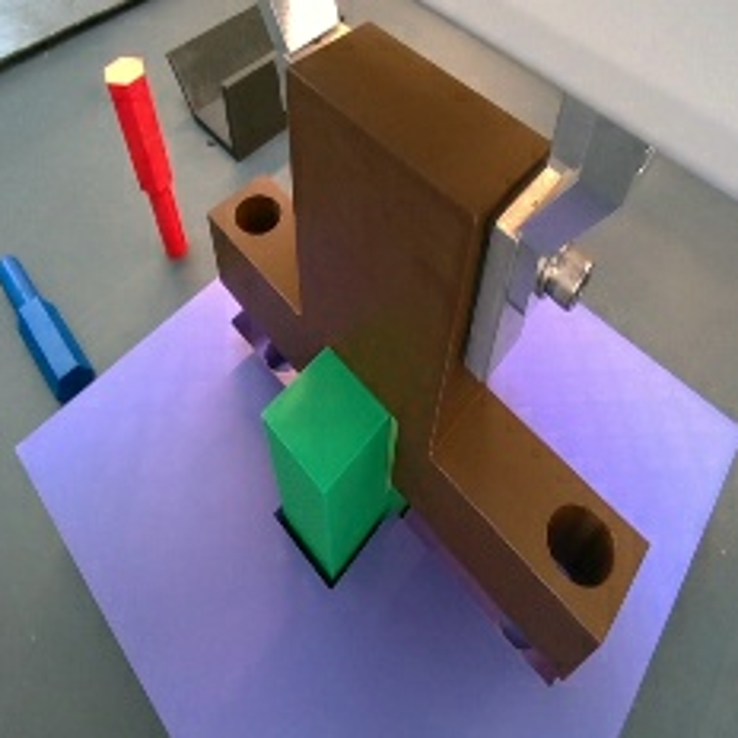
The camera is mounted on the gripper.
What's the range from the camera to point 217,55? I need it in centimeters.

41.6 centimeters.

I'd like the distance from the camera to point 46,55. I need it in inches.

18.1 inches, roughly.

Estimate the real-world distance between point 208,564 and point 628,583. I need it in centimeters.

Looks like 14.6 centimeters.

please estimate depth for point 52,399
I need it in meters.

Point 52,399 sits about 0.289 meters away.

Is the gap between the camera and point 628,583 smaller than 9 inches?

Yes

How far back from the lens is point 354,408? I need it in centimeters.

It's 16.3 centimeters away.

